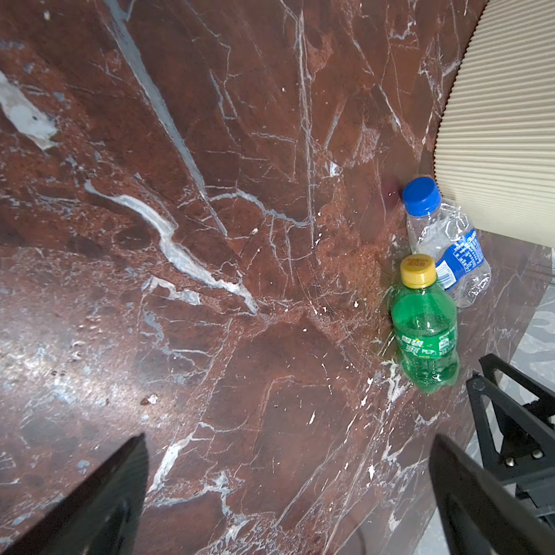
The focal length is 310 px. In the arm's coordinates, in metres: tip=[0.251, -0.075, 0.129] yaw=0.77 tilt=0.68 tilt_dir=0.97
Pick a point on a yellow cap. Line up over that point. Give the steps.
Yellow cap: pixel (417, 267)
Spot straight below the gripper: (156, 311)
Error right in the image ≈ 0.216 m
Error up in the image ≈ -0.007 m (as if seen from straight overhead; perspective puts the point's pixel above the landing spot)
Image right, in the arm's axes = (cos(yaw), sin(yaw)) = (cos(0.77), sin(0.77)) = (0.718, 0.696)
Image up, in the arm's axes = (-sin(yaw), cos(yaw)) = (-0.696, 0.718)
Move = error right × image right + error up × image up = 0.216 × (0.718, 0.696) + (-0.007) × (-0.696, 0.718) = (0.160, 0.145) m
Target = tip + move = (0.251, -0.075) + (0.160, 0.145) = (0.411, 0.070) m
Distance to move = √(0.160² + 0.145²) = 0.216 m
Lined up before moving (within 0.02 m)? 0.216 ≥ 0.02, so no
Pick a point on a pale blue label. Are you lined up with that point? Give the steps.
Pale blue label: pixel (463, 255)
Spot straight below the gripper: (156, 311)
Error right in the image ≈ 0.284 m
Error up in the image ≈ -0.007 m (as if seen from straight overhead; perspective puts the point's pixel above the landing spot)
Image right, in the arm's axes = (cos(yaw), sin(yaw)) = (cos(0.77), sin(0.77)) = (0.718, 0.696)
Image up, in the arm's axes = (-sin(yaw), cos(yaw)) = (-0.696, 0.718)
Move = error right × image right + error up × image up = 0.284 × (0.718, 0.696) + (-0.007) × (-0.696, 0.718) = (0.209, 0.193) m
Target = tip + move = (0.251, -0.075) + (0.209, 0.193) = (0.460, 0.118) m
Distance to move = √(0.209² + 0.193²) = 0.284 m
Lined up (within 0.02 m)? 0.284 ≥ 0.02, so no
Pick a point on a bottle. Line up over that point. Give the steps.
Bottle: pixel (442, 232)
Spot straight below the gripper: (156, 311)
Error right in the image ≈ 0.260 m
Error up in the image ≈ 0.017 m
Image right, in the arm's axes = (cos(yaw), sin(yaw)) = (cos(0.77), sin(0.77)) = (0.718, 0.696)
Image up, in the arm's axes = (-sin(yaw), cos(yaw)) = (-0.696, 0.718)
Move = error right × image right + error up × image up = 0.260 × (0.718, 0.696) + 0.017 × (-0.696, 0.718) = (0.175, 0.193) m
Target = tip + move = (0.251, -0.075) + (0.175, 0.193) = (0.426, 0.118) m
Distance to move = √(0.175² + 0.193²) = 0.261 m
Lined up before moving (within 0.02 m)? 0.261 ≥ 0.02, so no
